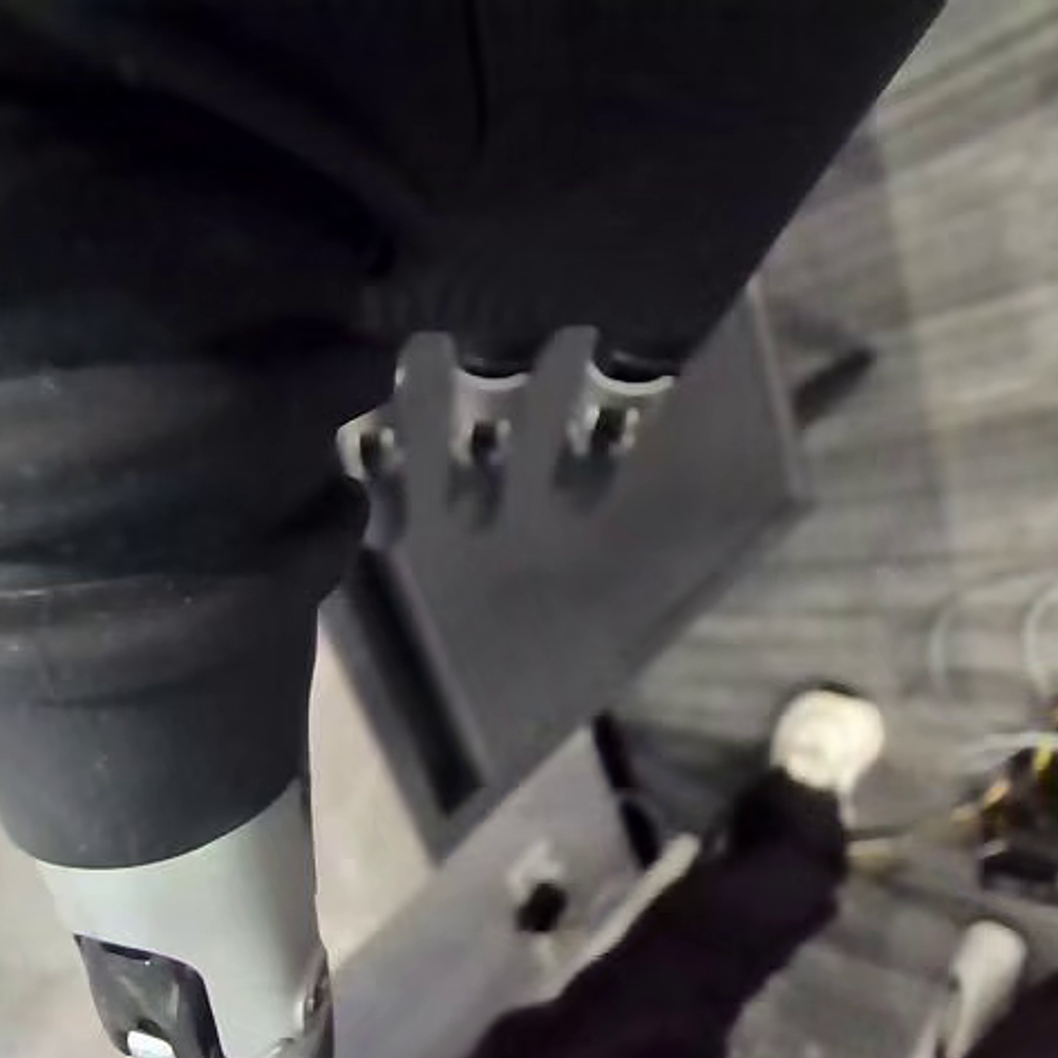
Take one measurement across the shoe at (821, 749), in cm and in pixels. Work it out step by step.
True size ≈ 10.9 cm
Endpoints: (805, 784), (848, 695)
Size in the image = sqrt((848 - 805)^2 + (784 - 695)^2) = 99 px
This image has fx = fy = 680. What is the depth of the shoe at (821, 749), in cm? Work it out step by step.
Depth = focal length * true size / size in the image = 680 * 10.9 / 99 = 74.9 cm
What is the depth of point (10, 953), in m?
0.195
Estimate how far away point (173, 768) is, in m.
0.062
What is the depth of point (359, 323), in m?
0.064
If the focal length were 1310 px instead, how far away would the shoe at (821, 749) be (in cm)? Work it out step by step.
Depth = focal length * true size / size in the image = 1310 * 10.9 / 99 = 144.2 cm
